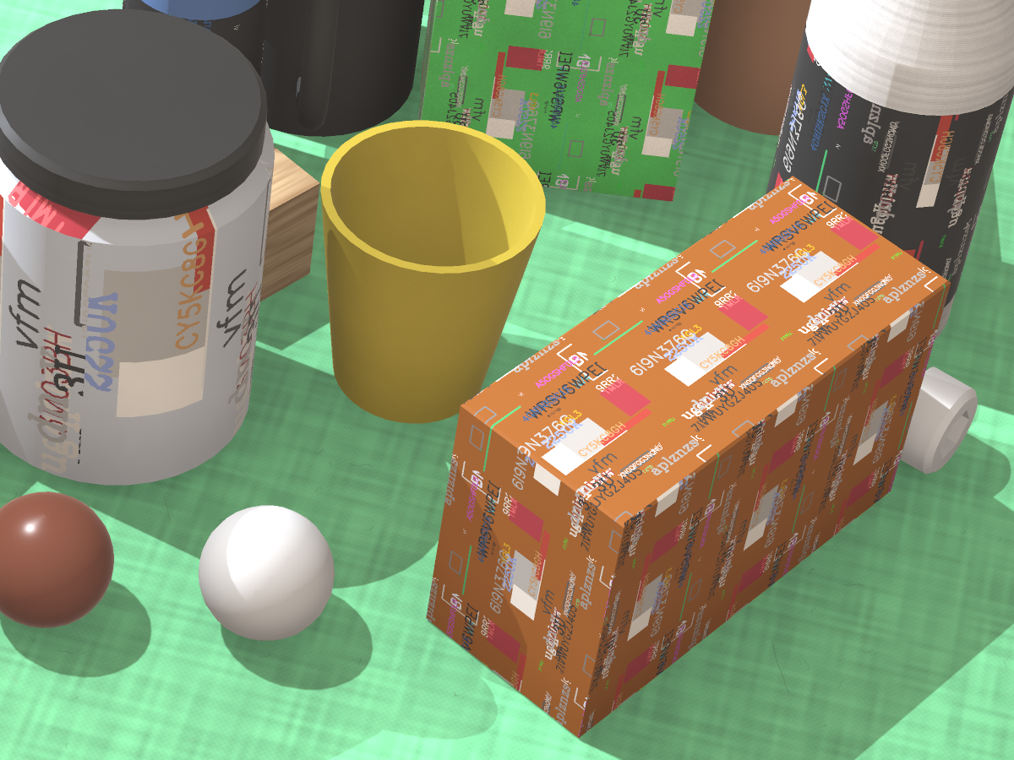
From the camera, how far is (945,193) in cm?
112.8

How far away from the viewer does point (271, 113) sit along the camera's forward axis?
1217 millimetres

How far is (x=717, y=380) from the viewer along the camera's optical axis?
3.372ft

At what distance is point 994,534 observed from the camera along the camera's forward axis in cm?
112.8

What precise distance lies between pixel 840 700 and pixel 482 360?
156 mm

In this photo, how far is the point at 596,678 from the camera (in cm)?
103.2

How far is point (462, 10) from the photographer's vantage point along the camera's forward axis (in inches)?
45.83

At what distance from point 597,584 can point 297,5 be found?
0.270 meters

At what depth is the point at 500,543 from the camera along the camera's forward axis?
1028 mm

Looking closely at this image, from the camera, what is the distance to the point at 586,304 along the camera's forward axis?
117.9 cm

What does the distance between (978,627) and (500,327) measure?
0.174 m

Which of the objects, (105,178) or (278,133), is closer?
(105,178)

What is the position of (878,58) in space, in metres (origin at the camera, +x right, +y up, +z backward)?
(0.113, 0.098, -1.090)

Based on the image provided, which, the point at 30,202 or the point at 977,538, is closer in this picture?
the point at 30,202

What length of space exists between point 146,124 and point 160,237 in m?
0.033

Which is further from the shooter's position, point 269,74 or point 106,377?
point 269,74

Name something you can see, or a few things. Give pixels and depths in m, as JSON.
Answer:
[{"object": "cup", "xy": [424, 216], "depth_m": 1.137}, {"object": "jar", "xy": [128, 244], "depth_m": 1.019}]

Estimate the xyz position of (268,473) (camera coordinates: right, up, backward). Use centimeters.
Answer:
(-7.4, -2.9, -110.9)
